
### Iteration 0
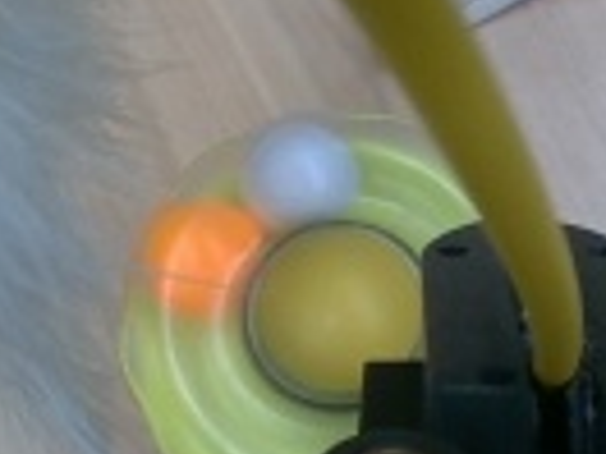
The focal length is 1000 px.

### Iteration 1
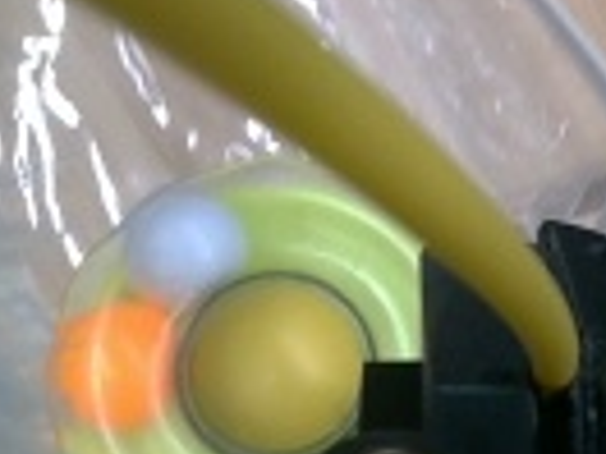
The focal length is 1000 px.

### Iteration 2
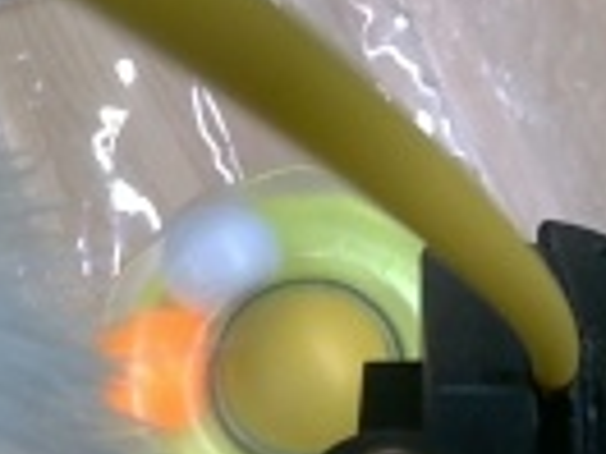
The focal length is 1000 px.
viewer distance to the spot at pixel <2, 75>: 40.7 cm
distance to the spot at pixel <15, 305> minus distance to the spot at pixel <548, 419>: 31.1 cm
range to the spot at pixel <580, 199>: 43.8 cm
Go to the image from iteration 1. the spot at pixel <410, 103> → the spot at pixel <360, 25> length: 4.6 cm
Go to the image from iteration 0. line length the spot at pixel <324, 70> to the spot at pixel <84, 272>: 10.2 cm
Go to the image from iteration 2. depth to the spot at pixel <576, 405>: 7.9 cm
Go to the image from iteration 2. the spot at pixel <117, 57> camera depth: 41.4 cm
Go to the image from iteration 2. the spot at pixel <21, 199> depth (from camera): 40.1 cm
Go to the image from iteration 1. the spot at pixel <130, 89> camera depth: 47.2 cm
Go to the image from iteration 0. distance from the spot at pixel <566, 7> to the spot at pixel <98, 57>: 16.2 cm
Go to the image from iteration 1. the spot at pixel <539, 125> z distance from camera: 51.5 cm
